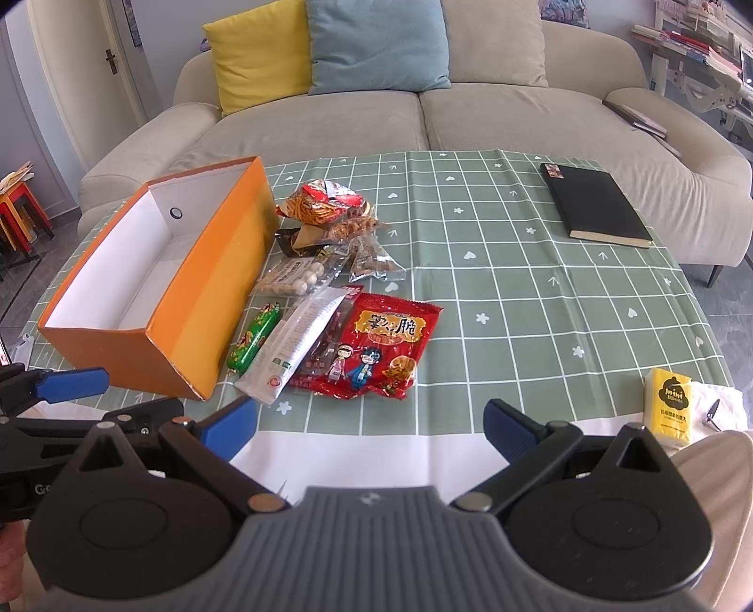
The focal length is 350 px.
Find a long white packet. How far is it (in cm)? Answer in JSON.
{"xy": [297, 349], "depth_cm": 31.8}
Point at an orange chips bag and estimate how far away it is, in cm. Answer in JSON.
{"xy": [327, 203], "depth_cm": 40.4}
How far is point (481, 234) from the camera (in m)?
0.43
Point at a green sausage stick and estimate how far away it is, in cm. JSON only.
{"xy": [254, 339], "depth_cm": 34.3}
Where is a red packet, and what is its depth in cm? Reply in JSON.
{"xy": [381, 349], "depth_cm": 31.0}
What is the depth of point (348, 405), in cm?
30.4
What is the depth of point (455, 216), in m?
0.47
